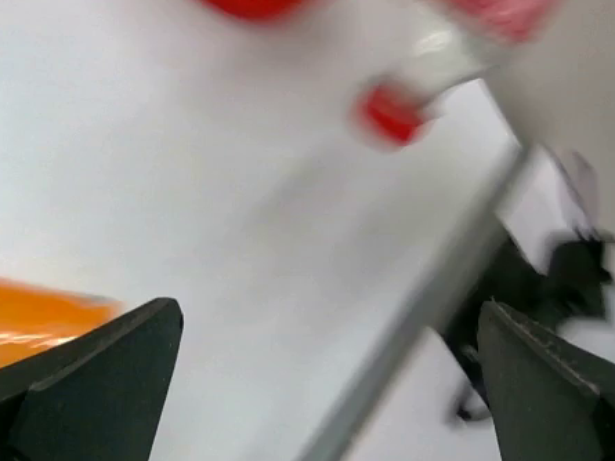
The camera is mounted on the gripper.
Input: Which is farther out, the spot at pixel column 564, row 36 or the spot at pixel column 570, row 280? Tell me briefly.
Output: The spot at pixel column 564, row 36, I'd say.
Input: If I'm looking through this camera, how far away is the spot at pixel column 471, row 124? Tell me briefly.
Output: Close to 669mm.
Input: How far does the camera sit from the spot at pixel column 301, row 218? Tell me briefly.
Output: 467mm from the camera.
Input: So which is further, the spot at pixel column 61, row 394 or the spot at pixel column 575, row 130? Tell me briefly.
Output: The spot at pixel column 575, row 130 lies farther out.
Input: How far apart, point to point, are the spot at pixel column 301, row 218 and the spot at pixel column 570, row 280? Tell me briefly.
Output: Roughly 246mm in a straight line.
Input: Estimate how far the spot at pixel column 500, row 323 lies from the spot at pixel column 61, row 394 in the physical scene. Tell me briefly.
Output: Somewhere around 93mm.
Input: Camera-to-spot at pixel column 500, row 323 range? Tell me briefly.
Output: The depth is 125mm.
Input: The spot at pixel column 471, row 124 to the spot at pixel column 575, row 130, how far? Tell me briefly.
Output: Around 167mm.
